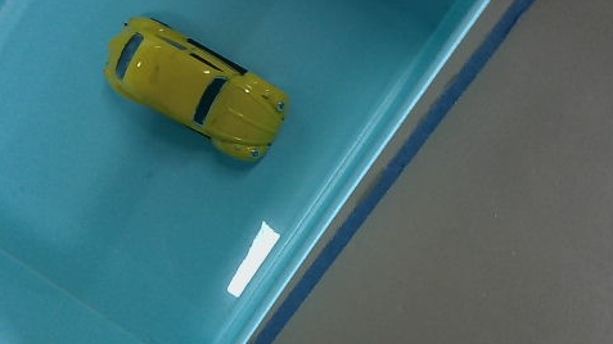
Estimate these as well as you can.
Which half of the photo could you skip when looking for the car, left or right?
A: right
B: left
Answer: A: right
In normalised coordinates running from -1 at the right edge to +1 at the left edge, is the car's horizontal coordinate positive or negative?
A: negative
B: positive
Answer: B: positive
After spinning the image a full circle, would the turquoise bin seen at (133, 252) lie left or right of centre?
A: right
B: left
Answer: B: left
